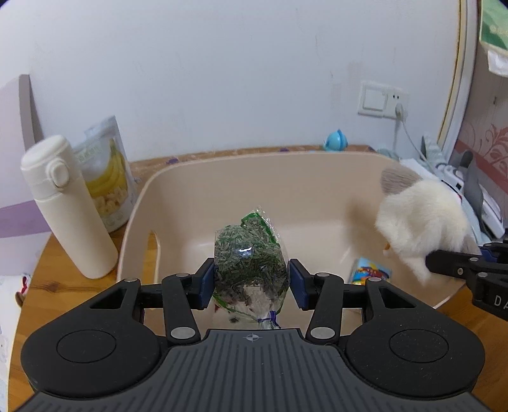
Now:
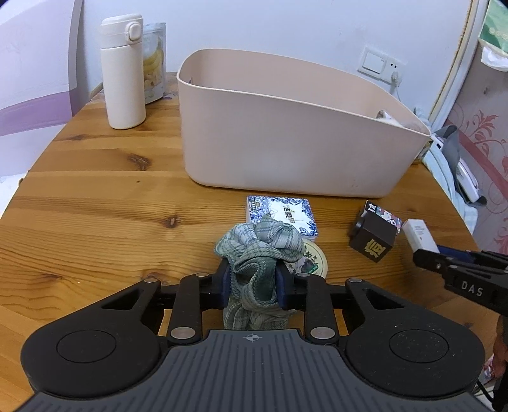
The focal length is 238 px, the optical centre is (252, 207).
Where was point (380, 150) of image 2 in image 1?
hidden
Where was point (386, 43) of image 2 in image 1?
[384, 74]
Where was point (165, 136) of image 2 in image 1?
hidden
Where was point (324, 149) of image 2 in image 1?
hidden
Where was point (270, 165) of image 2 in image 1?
hidden
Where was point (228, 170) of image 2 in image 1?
hidden
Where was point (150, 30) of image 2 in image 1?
[97, 134]
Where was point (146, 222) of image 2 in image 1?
out of view
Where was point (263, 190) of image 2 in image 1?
hidden
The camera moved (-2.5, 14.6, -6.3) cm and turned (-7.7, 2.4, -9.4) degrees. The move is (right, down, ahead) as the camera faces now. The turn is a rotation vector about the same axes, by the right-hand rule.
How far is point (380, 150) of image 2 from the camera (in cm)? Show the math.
In image 1: hidden, so can't triangulate
Depth by eye ≈ 21.3 cm
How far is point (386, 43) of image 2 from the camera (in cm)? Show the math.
In image 1: (384, 74)
Lens distortion: too large to triangulate
Depth by eye ≈ 49.4 cm
